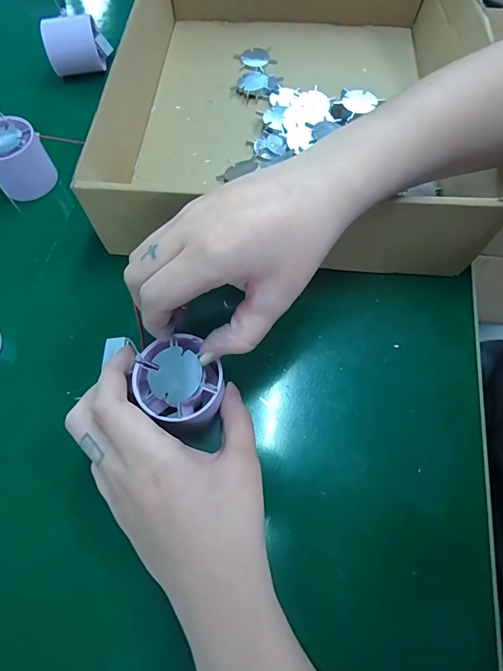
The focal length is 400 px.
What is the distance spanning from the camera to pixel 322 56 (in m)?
0.427

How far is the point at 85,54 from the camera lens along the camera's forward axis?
16.30 inches

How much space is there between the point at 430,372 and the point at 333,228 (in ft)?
0.481

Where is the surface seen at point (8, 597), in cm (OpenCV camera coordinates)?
(-31.4, 33.7, 52.7)

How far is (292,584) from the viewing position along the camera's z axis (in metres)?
0.234

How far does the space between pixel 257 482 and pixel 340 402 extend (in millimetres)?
90

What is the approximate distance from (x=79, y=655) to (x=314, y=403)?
1.564ft

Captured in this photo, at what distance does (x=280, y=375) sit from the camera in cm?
29.1

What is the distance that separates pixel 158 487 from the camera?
201 mm

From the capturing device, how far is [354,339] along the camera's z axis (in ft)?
0.996

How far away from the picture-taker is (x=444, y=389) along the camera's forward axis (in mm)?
288

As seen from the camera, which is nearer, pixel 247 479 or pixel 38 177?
pixel 247 479

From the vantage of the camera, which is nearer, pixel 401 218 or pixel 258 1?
pixel 401 218

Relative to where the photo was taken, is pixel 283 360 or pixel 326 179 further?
pixel 283 360

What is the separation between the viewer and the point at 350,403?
0.285 meters

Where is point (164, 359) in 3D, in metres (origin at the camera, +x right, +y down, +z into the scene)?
(-0.052, 0.014, 0.239)

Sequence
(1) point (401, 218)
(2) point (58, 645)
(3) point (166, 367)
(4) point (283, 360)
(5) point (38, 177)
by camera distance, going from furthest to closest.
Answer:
1. (2) point (58, 645)
2. (5) point (38, 177)
3. (4) point (283, 360)
4. (1) point (401, 218)
5. (3) point (166, 367)

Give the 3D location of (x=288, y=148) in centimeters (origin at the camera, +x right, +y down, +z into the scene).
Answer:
(3.5, -17.3, 35.7)

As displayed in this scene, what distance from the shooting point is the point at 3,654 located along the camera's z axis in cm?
47.8

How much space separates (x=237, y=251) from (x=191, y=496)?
0.124m

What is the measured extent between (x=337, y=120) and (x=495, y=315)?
92.5 cm

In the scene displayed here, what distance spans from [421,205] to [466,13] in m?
0.258

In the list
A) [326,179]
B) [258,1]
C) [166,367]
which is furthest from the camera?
[258,1]
